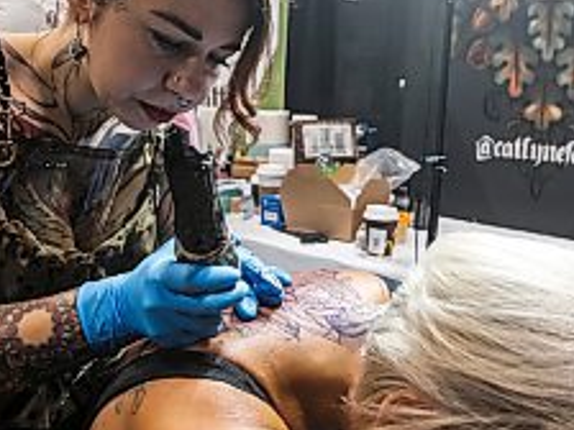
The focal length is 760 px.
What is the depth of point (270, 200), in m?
2.307
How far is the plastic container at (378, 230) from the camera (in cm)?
196.3
